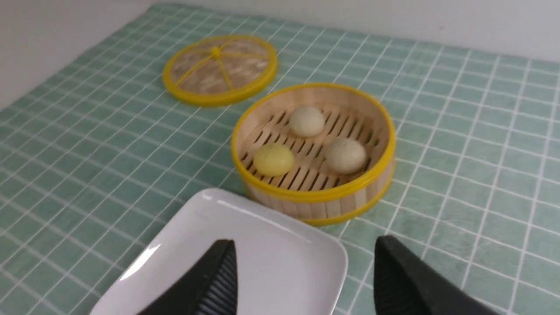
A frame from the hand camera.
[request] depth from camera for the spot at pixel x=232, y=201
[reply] Roughly 0.531 m.
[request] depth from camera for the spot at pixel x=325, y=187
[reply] Roughly 0.520 m.
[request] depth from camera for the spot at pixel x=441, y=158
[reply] Roughly 0.558 m.
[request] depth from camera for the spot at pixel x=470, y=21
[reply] Roughly 0.691 m.
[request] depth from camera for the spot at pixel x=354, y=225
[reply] Roughly 0.504 m.
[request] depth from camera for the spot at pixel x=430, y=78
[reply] Roughly 0.678 m.
